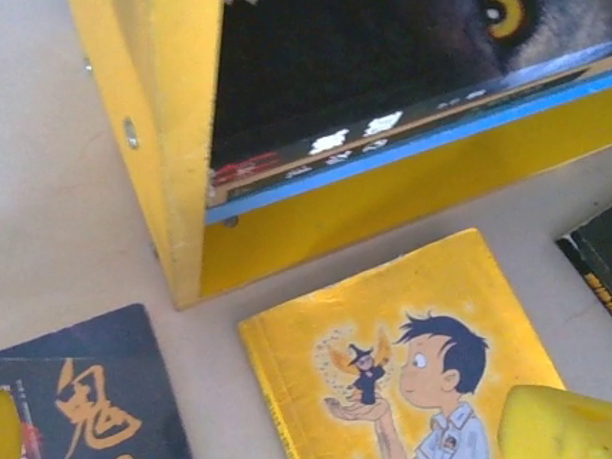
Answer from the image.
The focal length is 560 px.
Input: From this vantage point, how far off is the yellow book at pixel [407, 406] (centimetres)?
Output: approx. 29.3 cm
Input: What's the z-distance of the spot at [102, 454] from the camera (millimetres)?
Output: approx. 257 mm
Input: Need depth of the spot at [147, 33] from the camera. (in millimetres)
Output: approx. 88 mm
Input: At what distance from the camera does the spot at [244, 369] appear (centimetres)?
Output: approx. 29.6 cm
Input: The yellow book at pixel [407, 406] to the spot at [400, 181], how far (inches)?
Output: approx. 5.0 in
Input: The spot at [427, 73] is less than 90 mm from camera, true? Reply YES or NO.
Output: NO
